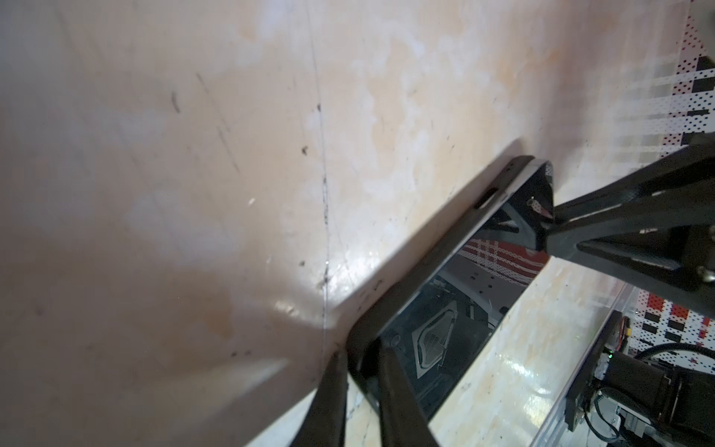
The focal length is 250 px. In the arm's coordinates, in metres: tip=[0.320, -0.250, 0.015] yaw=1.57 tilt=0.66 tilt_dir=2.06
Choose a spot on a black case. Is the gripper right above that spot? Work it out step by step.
Black case: at (425, 263)
Going straight down, the gripper lands at: (360, 365)
Offset right in the picture: about 0.036 m
Offset up in the picture: about 0.030 m
Picture right, in the arm's axes = (cos(yaw), sin(yaw)) = (cos(1.57), sin(1.57)) = (0.001, 1.000)
Picture up, in the arm's axes = (-sin(yaw), cos(yaw)) = (-1.000, 0.001)
Move = offset right * picture right + offset up * picture up = 0.036 * (0.001, 1.000) + 0.030 * (-1.000, 0.001) = (-0.030, 0.036) m
Target = tip + move = (0.320, -0.250) + (-0.030, 0.036) = (0.290, -0.214) m
Length of the move = sqrt((-0.030)^2 + 0.036^2) = 0.047 m
Lined up (within 0.02 m)? 0.047 >= 0.02, so no
